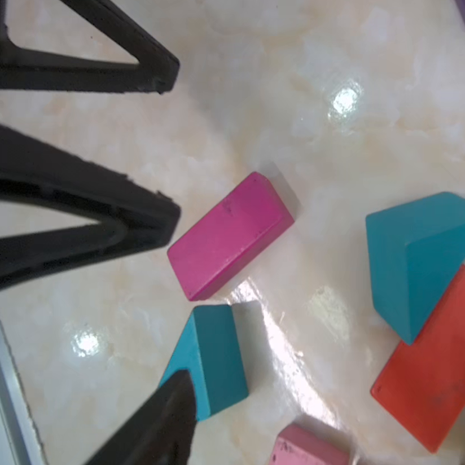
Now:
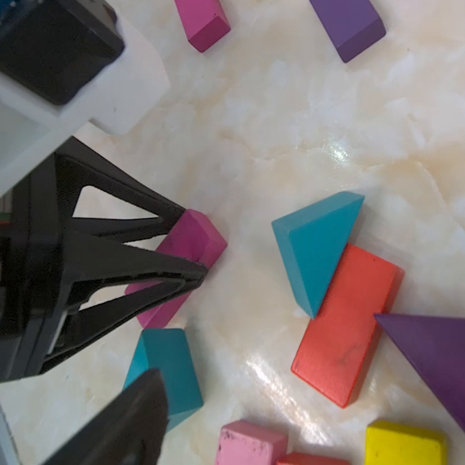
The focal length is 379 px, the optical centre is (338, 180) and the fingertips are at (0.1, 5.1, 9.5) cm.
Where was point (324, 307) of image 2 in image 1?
[424, 333]
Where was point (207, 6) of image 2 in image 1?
out of view
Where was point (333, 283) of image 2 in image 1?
[439, 307]
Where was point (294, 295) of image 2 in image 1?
[375, 302]
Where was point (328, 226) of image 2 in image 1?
[450, 240]
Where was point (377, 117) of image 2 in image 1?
out of view
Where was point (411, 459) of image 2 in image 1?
out of view
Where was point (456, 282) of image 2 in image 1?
out of view
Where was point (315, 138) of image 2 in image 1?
[418, 117]
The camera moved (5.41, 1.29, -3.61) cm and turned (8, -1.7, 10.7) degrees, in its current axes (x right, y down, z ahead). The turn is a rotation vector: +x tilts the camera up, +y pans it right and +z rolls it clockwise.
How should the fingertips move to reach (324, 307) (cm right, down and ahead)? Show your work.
In image 1: (424, 333)
Lens distortion: small
Corrected for the turn = (424, 333) rotated by (-8, 1.7, -10.7) degrees = (476, 378)
Disparity in x = 476 − 324 = 152 px
Pixels from centre = 476 − 338 = 138 px
Depth = (focal length × move right − pixels from centre × move ahead) ÷ disparity = (379 × 5.41 − 138 × (-3.61)) ÷ 152 = (2050.39 − (-498.18)) ÷ 152 = 2548.57 ÷ 152 = 16.8 cm
Right of the camera ≈ -0.6 cm
Down from the camera ≈ 5.3 cm
Offset = (right, down, depth) − fingertips = (-0.6, 5.3, 16.8) − (0.1, 5.1, 9.5) = (-0.7, 0.2, 7.3) cm
Between the fingers? no
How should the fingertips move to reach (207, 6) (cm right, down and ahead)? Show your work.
In image 1: out of view, so can't triangulate
Estimated depth ≈ 26.7 cm
Right of the camera ≈ -9.1 cm
Down from the camera ≈ -11.4 cm
Offset = (right, down, depth) − fingertips = (-9.1, -11.4, 26.7) − (0.1, 5.1, 9.5) = (-9.2, -16.5, 17.2) cm
Between the fingers? no
